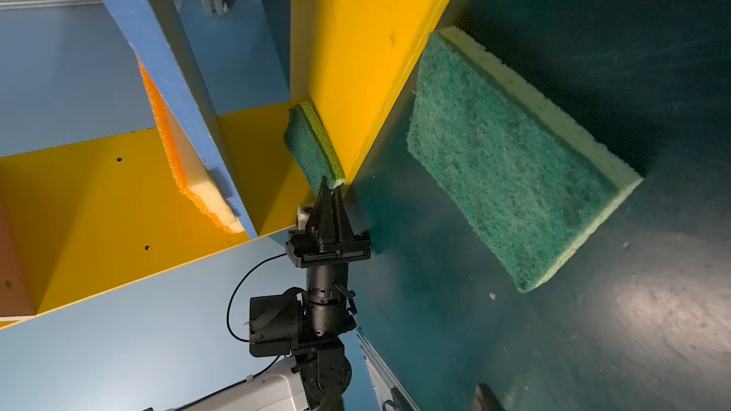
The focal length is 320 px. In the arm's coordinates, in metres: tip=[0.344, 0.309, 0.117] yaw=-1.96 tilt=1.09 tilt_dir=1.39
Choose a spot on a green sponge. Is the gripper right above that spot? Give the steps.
Green sponge: pixel (535, 183)
Going straight down, the gripper lands at: (612, 274)
Error right in the image ≈ -0.034 m
Error up in the image ≈ 0.032 m
Image right, in the arm's axes = (cos(yaw), sin(yaw)) = (cos(-1.96), sin(-1.96)) = (-0.379, -0.925)
Image up, in the arm's axes = (-sin(yaw), cos(yaw)) = (0.925, -0.379)
Move = error right × image right + error up × image up = -0.034 × (-0.379, -0.925) + 0.032 × (0.925, -0.379) = (0.042, 0.019) m
New position = tip + move = (0.344, 0.309) + (0.042, 0.019) = (0.386, 0.328) m
Length of the move = √(0.042² + 0.019²) = 0.046 m
Lined up (within 0.02 m)? 0.046 ≥ 0.02, so no
